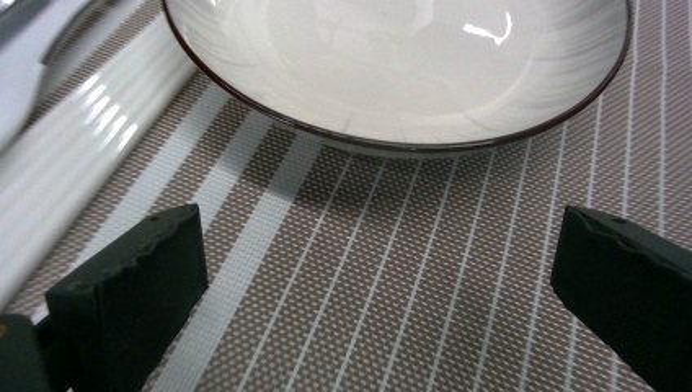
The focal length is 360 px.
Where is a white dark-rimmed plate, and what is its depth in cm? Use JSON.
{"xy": [390, 75], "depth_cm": 14.9}
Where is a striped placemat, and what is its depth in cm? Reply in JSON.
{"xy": [381, 257], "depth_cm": 12.0}
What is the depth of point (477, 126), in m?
0.13
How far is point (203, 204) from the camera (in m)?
0.13
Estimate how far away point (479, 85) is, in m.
0.14
